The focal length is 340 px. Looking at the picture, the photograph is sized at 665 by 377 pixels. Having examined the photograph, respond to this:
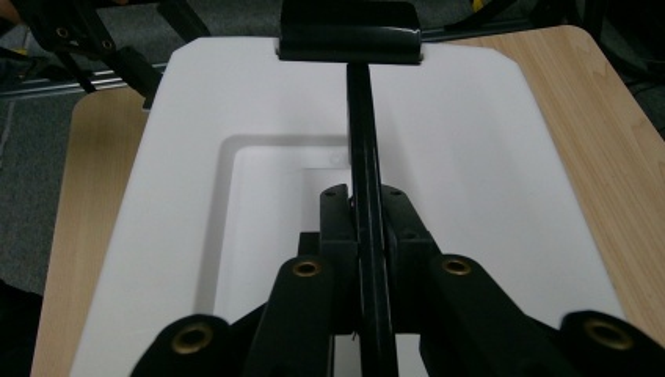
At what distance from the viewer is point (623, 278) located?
0.29m

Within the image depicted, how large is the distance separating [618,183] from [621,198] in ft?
0.05

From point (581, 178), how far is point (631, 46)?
1330mm

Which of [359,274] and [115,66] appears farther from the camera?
[115,66]

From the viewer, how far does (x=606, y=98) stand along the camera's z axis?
36.8cm

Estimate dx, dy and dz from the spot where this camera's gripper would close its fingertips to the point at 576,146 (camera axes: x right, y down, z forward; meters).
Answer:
(0.240, -0.048, 0.232)

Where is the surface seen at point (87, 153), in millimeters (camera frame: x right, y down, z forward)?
(-252, -36, 348)

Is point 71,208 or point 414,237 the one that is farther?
point 71,208

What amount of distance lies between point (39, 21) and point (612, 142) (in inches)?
18.82

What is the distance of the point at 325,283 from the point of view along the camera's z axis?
0.213ft

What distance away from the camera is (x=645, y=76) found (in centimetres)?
114.9

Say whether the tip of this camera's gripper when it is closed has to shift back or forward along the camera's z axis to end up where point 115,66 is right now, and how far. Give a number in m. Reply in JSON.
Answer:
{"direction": "forward", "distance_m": 0.110}

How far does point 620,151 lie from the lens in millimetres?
341

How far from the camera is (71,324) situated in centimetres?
27.9

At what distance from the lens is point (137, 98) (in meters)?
0.38

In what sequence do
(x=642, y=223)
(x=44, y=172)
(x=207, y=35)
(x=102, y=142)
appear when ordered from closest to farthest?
(x=207, y=35) < (x=642, y=223) < (x=102, y=142) < (x=44, y=172)

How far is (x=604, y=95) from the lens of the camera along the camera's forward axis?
1.215 ft

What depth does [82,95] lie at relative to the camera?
1.23m

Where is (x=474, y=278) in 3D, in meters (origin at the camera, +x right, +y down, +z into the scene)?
(0.027, 0.017, 0.065)

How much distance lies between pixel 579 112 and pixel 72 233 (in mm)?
520

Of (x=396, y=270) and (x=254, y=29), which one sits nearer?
(x=396, y=270)

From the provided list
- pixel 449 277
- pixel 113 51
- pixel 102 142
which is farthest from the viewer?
pixel 102 142

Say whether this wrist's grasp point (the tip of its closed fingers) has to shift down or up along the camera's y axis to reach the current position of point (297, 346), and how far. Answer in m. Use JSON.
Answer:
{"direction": "down", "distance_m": 0.017}

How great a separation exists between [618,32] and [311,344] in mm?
1722

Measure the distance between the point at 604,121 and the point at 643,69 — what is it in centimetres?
116.0

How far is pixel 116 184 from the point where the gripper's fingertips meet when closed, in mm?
311

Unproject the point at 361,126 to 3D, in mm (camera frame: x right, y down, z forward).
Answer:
(8, -17, 95)
